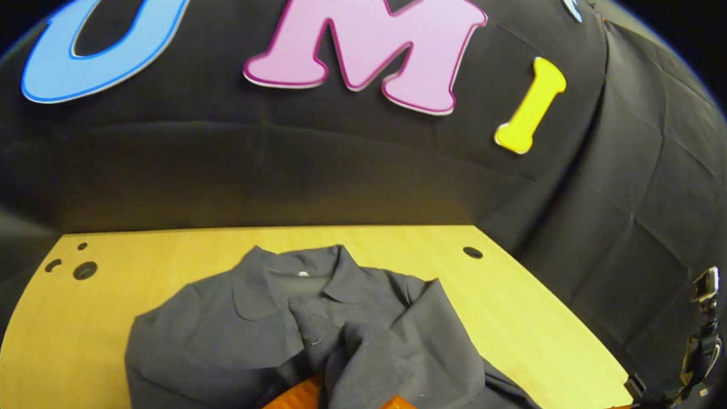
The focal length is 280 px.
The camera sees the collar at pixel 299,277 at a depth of 42.2 centimetres.
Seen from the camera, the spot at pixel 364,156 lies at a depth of 49.6 centimetres.
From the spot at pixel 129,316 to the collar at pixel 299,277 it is 28.8 centimetres.
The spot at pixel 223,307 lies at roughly 32.0 centimetres from the camera.
